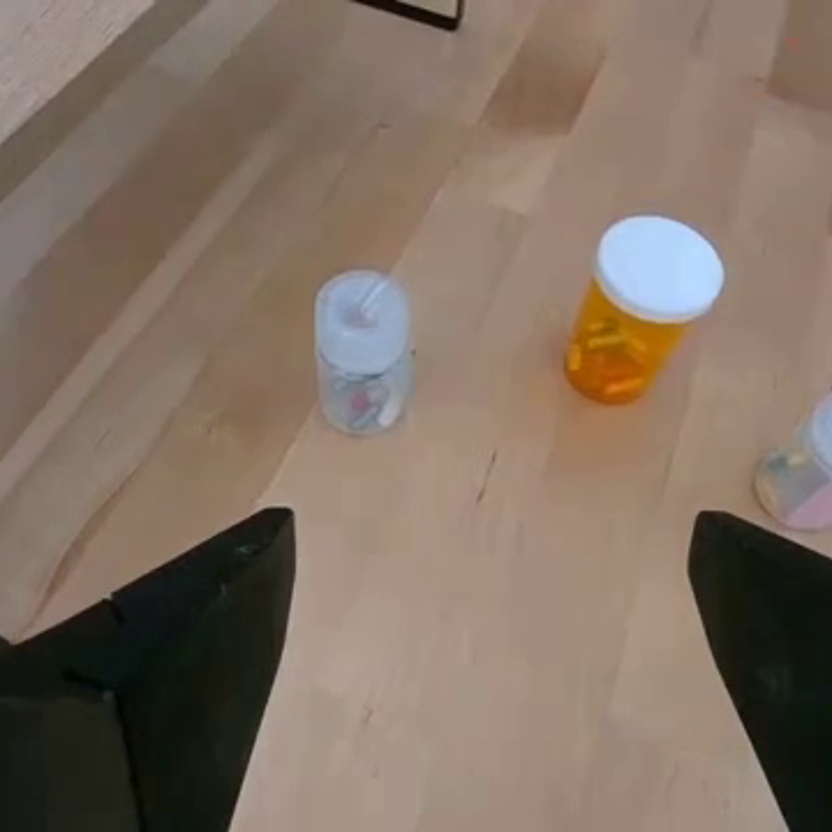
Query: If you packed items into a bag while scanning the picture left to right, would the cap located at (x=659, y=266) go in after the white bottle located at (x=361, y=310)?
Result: yes
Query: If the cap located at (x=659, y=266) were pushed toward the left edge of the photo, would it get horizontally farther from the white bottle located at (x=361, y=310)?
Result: no
